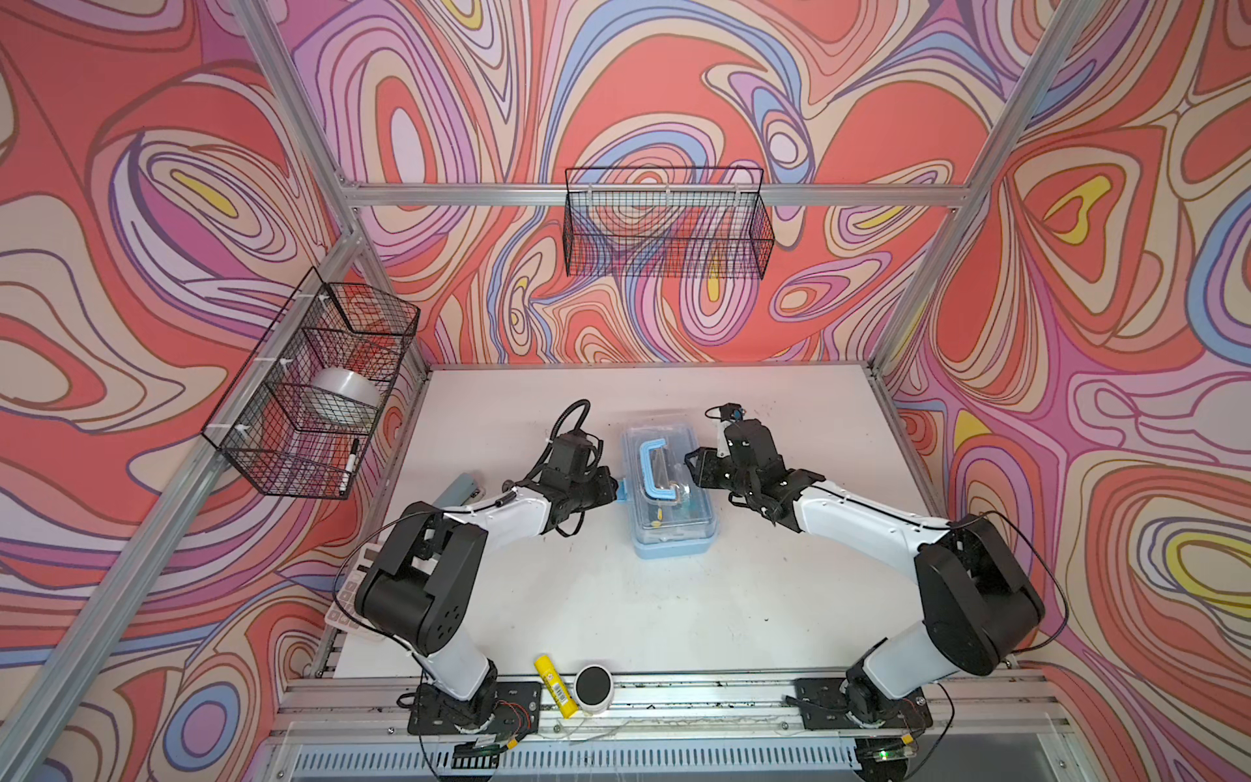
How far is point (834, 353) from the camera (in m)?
1.277
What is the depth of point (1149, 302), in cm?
61.5
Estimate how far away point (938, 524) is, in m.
0.500
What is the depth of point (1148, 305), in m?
0.618
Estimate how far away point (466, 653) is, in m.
0.599
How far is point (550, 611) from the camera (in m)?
0.851
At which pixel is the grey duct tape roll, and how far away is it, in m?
(352, 384), 0.751 m
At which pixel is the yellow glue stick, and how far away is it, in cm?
(544, 663), 77.2 cm
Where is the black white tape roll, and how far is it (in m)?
(594, 687), 0.721 m
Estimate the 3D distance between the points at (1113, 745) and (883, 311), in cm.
87.1
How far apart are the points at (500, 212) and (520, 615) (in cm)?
78.3
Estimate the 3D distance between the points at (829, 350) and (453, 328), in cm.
97.4
